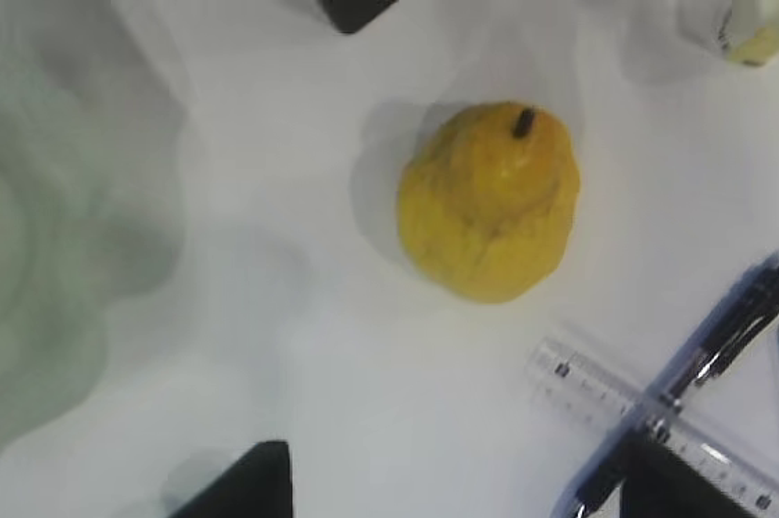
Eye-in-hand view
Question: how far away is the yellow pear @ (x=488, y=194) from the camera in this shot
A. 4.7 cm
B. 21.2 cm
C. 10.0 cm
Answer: B

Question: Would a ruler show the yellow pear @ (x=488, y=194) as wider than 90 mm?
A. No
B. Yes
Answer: A

